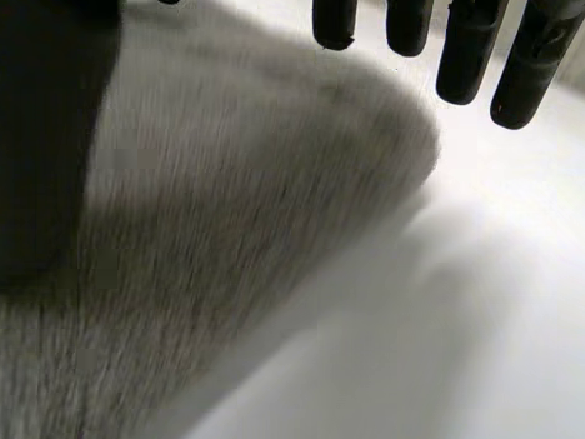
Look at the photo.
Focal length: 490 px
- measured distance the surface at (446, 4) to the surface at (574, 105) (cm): 21.8
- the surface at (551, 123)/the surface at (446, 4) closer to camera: surface at (551, 123)
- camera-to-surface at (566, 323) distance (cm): 25.9
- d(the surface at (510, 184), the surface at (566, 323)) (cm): 12.6
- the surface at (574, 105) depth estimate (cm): 49.3
